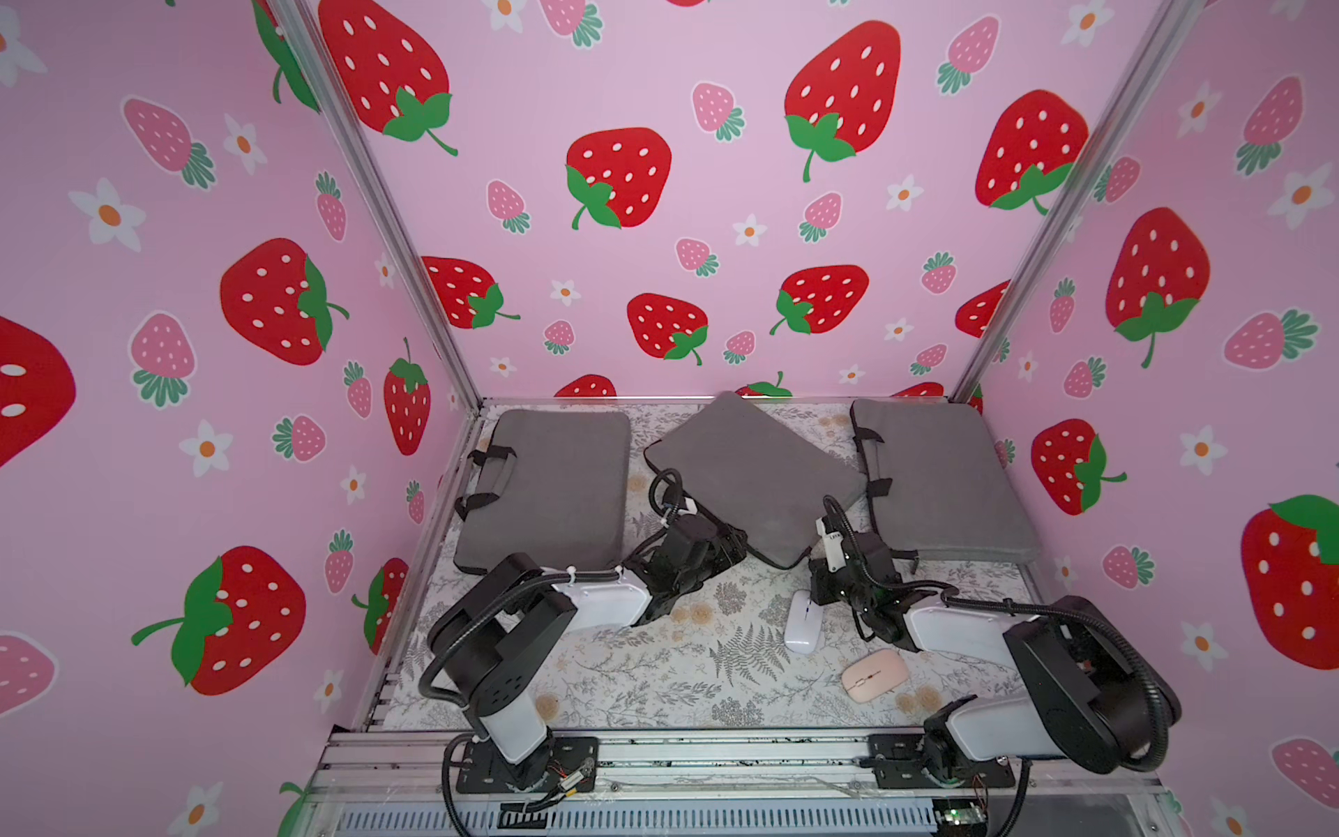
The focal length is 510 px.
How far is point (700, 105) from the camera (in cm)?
80.1
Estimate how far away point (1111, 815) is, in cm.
71.6
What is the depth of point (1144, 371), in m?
0.759
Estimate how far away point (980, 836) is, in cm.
70.1
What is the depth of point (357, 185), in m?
0.846
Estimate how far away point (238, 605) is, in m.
0.624
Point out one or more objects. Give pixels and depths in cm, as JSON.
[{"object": "white ribbed vent strip", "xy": [924, 820], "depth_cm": 71.5}, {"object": "pink computer mouse", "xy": [876, 674], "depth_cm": 81.9}, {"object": "white computer mouse", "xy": [803, 639], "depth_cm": 86.8}]
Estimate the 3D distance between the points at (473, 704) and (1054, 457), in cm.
102.5
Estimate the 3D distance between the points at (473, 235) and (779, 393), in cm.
75.0
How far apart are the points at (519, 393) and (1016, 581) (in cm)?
114.2
